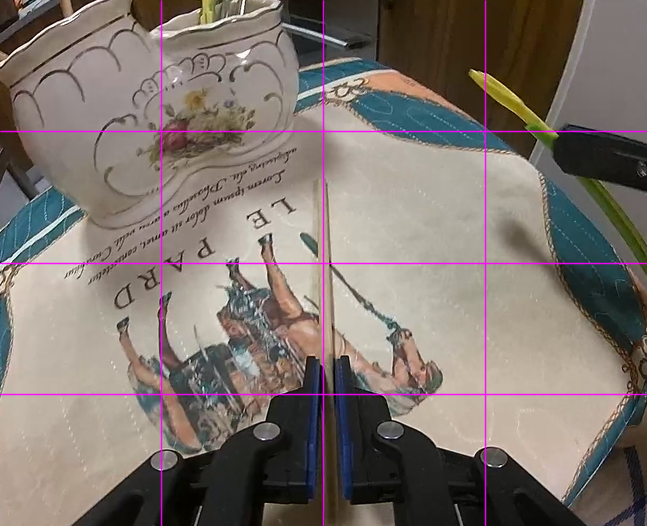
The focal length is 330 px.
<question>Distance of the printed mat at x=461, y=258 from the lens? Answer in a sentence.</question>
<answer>Judging by eye, the printed mat at x=461, y=258 is 0.155 m from the camera.</answer>
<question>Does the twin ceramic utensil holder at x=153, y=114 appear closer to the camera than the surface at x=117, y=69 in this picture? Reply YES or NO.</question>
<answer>NO</answer>
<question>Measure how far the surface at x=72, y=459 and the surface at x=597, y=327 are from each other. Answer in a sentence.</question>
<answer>The real-world distance between the surface at x=72, y=459 and the surface at x=597, y=327 is approximately 0.273 m.</answer>
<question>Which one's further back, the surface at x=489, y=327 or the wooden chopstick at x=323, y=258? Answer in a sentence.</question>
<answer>Of the surface at x=489, y=327 and the wooden chopstick at x=323, y=258, the one with the larger depth is the wooden chopstick at x=323, y=258.</answer>
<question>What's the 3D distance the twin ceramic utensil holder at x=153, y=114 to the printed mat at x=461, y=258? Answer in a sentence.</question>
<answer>The twin ceramic utensil holder at x=153, y=114 and the printed mat at x=461, y=258 sit about 0.173 m from each other.</answer>
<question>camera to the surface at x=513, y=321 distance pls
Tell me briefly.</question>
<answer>The camera depth at the surface at x=513, y=321 is 0.134 m.</answer>
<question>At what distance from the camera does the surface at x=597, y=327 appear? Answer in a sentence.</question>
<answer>The range from the camera to the surface at x=597, y=327 is 0.127 m.</answer>
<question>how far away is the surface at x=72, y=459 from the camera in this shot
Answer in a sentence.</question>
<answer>Relative to the camera, the surface at x=72, y=459 sits at a depth of 0.099 m.</answer>
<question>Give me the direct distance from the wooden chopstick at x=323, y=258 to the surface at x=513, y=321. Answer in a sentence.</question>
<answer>Going straight from the wooden chopstick at x=323, y=258 to the surface at x=513, y=321 covers 0.096 m.</answer>
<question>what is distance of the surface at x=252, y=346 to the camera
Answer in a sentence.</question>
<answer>In camera coordinates, the surface at x=252, y=346 has a depth of 0.133 m.</answer>
